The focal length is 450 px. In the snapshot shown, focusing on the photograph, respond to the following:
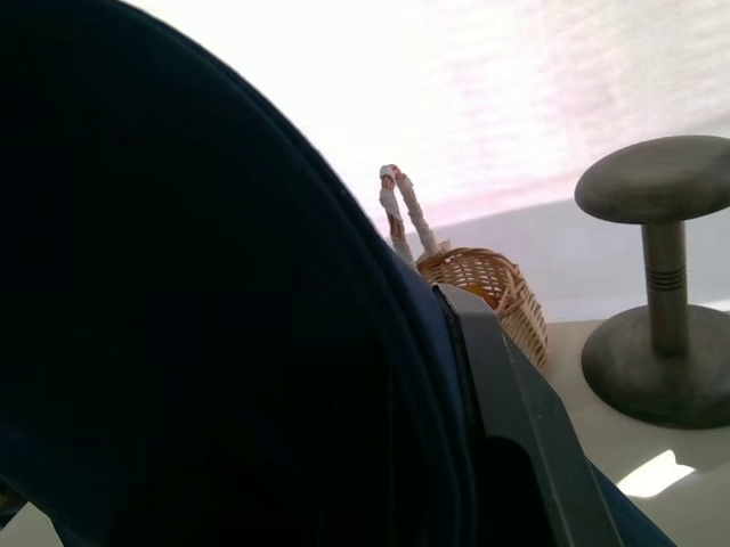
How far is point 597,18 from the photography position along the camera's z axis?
0.480 meters

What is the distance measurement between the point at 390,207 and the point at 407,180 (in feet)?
0.208

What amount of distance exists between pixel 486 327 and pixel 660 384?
0.450 metres

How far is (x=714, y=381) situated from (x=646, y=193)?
22.3cm

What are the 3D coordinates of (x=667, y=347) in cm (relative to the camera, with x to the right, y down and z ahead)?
(30.6, 7.3, 44.1)

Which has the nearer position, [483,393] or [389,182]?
[483,393]

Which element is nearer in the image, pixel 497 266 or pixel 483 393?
pixel 483 393

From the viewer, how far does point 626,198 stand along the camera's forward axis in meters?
0.317

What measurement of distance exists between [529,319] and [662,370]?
132 millimetres

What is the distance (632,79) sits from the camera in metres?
0.510

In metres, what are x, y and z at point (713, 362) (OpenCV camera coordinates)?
(0.334, 0.085, 0.419)

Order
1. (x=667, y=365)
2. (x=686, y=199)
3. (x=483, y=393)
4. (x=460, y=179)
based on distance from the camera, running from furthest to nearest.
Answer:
(x=460, y=179), (x=667, y=365), (x=686, y=199), (x=483, y=393)

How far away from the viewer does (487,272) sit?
0.531 m

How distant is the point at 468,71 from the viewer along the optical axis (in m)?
0.558

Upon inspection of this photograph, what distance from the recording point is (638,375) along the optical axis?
442mm

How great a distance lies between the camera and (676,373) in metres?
0.426

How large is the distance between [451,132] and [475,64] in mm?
95

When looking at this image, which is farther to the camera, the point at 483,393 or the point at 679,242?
the point at 679,242

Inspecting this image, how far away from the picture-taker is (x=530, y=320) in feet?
1.652

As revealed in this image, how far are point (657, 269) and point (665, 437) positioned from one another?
0.151 metres

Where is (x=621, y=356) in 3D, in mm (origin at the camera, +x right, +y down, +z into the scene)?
(275, 87, 469)

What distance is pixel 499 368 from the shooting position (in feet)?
0.219

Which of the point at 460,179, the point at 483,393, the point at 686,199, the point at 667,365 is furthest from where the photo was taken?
the point at 460,179
